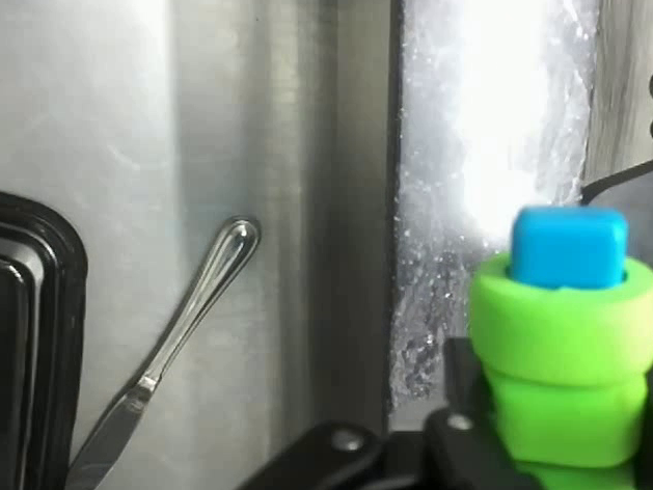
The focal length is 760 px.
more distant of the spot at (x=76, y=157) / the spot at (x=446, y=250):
the spot at (x=76, y=157)
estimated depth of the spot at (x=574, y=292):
0.14 m
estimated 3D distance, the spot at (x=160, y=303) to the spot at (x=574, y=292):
0.32 m
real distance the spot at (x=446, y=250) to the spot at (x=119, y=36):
0.20 m
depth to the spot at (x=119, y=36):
0.40 m
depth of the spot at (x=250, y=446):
0.46 m
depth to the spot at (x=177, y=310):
0.43 m
